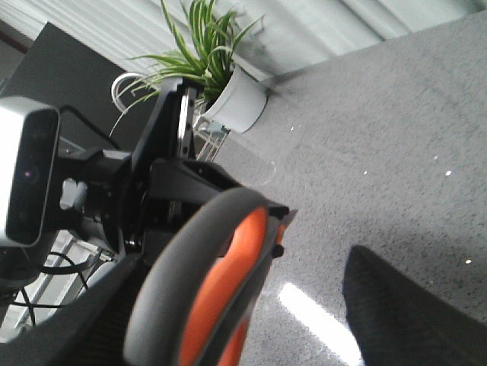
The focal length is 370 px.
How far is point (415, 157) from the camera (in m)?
0.48
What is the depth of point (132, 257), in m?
0.11
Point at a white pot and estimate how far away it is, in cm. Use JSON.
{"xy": [239, 106], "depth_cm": 100.9}
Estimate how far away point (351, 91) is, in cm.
70.4
